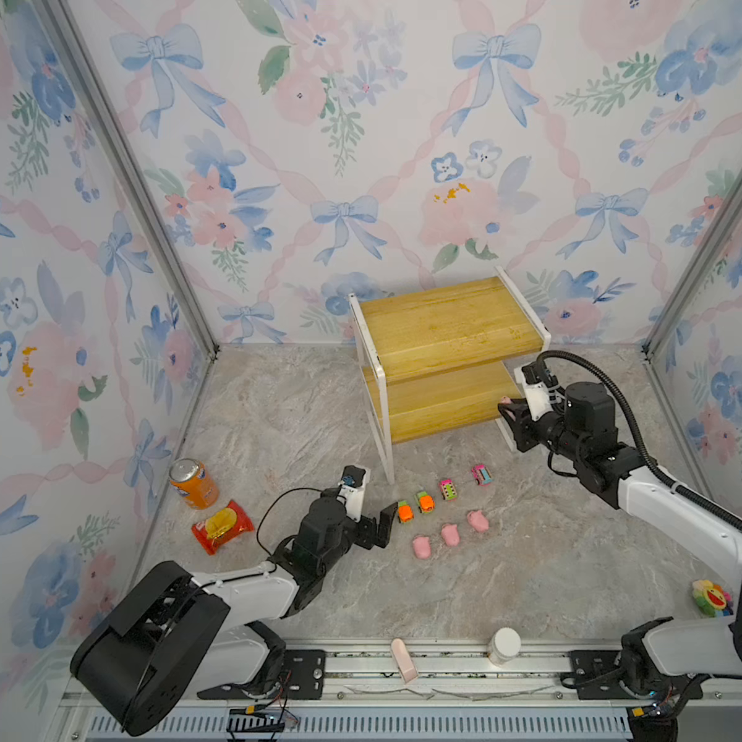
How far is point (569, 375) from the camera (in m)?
1.170
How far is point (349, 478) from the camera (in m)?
0.761
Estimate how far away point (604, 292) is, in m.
1.133
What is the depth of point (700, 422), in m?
1.074
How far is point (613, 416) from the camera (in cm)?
64.5
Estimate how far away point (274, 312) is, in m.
1.180
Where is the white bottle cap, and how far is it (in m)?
(506, 645), 0.716 m
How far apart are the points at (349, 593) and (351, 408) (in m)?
0.422
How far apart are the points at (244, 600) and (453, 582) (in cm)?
43.8
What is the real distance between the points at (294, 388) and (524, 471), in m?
0.581
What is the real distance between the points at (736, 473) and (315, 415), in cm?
90.6
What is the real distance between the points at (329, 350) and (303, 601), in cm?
69.8
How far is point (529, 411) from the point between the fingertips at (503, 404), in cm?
10.6
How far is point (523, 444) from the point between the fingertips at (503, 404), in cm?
11.0
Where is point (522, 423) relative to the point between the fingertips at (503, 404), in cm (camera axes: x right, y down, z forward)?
0.8, 2.9, -10.9
